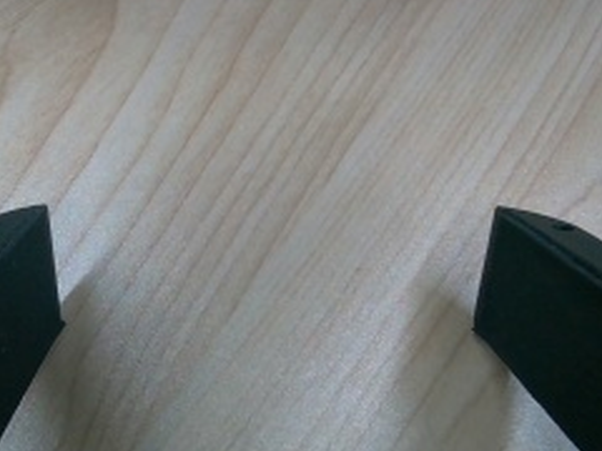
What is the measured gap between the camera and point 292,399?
9.6cm

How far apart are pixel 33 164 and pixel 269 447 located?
0.245 feet

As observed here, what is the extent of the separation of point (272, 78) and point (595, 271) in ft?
0.262

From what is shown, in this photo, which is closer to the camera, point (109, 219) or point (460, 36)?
point (109, 219)

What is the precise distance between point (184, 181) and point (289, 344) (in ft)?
0.132

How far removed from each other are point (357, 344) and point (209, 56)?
0.075m

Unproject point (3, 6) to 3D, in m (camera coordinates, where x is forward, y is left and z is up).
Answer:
(0.128, 0.075, 0.055)

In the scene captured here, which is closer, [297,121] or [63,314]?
[63,314]

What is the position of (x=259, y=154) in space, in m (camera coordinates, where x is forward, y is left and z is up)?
(0.118, 0.009, 0.015)

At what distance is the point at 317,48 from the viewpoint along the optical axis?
13.3 centimetres

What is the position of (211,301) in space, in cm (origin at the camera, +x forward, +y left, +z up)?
(10.2, 1.7, -1.4)

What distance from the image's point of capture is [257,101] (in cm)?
12.4

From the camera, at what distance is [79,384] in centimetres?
9.2

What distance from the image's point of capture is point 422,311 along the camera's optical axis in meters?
0.106

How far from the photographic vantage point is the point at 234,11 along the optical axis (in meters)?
0.136

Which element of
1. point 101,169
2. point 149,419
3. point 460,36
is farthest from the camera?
point 460,36

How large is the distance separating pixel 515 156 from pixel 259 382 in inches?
2.93

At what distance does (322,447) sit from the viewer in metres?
0.093

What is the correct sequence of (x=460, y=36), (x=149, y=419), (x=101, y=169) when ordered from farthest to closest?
(x=460, y=36) > (x=101, y=169) > (x=149, y=419)

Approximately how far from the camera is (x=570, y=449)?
0.099 meters

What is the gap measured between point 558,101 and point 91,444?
124mm

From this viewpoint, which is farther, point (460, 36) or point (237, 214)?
point (460, 36)

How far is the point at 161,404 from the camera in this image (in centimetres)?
9.2
